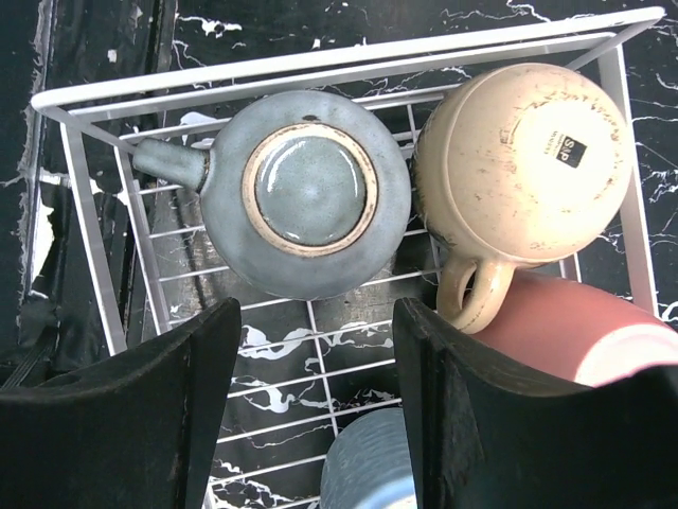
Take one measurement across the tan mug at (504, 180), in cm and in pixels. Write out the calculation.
Actual span ~ 9.3 cm
Opposite edges: (441, 101), (565, 256)
Span in pixels = sqrt((565 - 441)**2 + (256 - 101)**2) = 198 px
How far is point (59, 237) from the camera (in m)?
0.283
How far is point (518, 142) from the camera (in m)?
0.170
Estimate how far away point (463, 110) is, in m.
0.183
